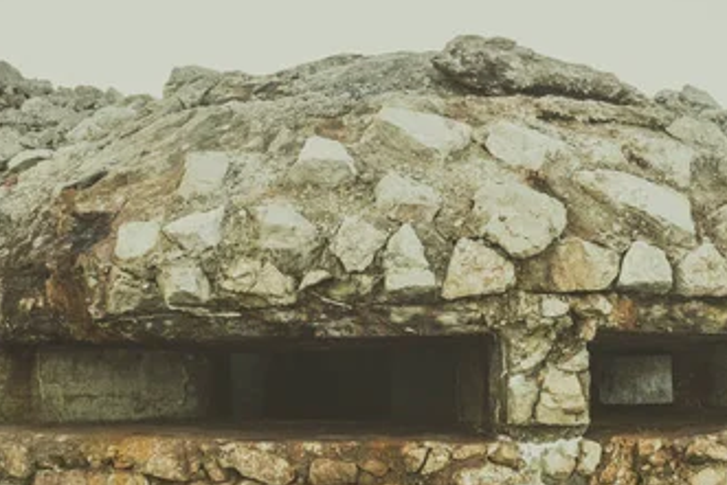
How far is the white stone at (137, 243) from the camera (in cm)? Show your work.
Edge pixels: (114, 240), (158, 240)
True size ≈ 14.2 cm
Size in the image = 158 - 114 = 44 px
Focal length ≈ 910 px
Depth = focal length · true size / size in the image = 910 · 14.2 / 44 = 293.7 cm
